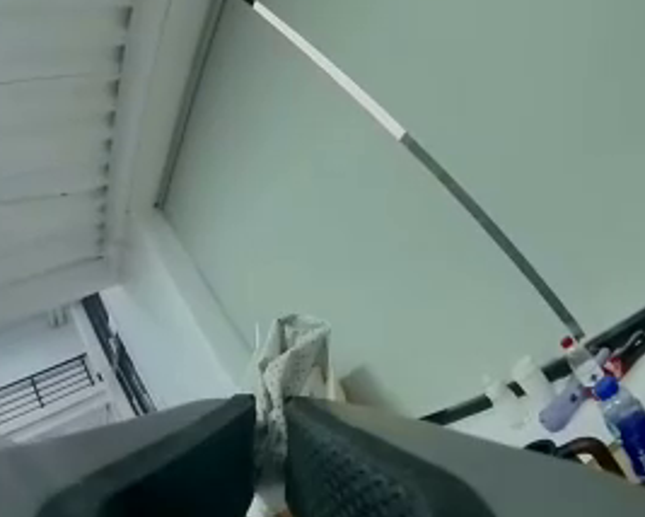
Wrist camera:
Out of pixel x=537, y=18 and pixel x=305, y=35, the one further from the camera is pixel x=305, y=35.
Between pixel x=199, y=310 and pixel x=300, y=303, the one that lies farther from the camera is pixel x=199, y=310.
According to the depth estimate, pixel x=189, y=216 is 8 ft from the camera.
